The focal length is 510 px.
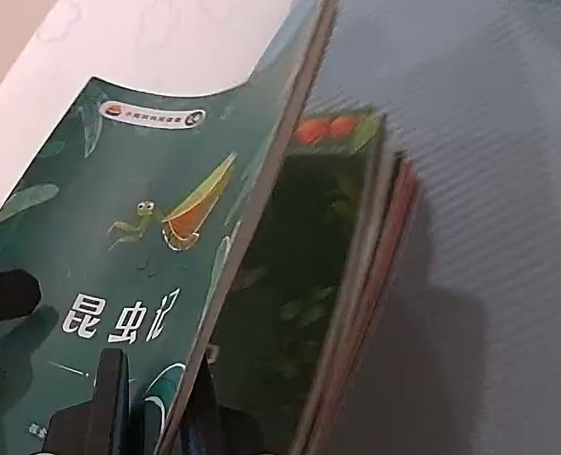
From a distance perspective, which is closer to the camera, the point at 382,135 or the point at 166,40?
the point at 382,135

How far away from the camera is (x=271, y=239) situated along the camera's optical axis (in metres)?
0.219

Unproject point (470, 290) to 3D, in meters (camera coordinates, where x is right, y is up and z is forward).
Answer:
(0.093, -0.029, 0.232)

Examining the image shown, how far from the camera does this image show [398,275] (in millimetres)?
250

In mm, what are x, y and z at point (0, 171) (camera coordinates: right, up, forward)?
(-290, 61, 473)

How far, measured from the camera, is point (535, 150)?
0.804 feet

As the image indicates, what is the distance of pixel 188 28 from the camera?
428 millimetres

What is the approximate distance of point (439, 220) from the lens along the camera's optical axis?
253 mm

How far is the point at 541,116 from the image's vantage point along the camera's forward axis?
251 mm

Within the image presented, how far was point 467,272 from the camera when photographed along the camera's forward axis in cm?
23.6

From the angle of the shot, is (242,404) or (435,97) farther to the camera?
(435,97)

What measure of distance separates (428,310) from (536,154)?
0.100 meters

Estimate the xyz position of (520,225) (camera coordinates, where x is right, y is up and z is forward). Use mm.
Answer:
(121, 2, 234)

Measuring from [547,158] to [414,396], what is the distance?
0.137 metres

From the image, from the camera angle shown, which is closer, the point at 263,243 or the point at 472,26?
the point at 263,243

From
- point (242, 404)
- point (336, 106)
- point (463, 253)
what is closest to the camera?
point (242, 404)

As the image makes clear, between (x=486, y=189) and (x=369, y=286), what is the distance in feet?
0.270

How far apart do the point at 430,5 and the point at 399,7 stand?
23 mm

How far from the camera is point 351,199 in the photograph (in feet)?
0.698

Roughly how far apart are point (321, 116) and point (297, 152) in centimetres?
2.3

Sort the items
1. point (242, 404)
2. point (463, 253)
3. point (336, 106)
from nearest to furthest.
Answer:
point (242, 404) < point (463, 253) < point (336, 106)

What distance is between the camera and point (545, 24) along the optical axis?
270 mm

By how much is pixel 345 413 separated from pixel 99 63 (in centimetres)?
40.7
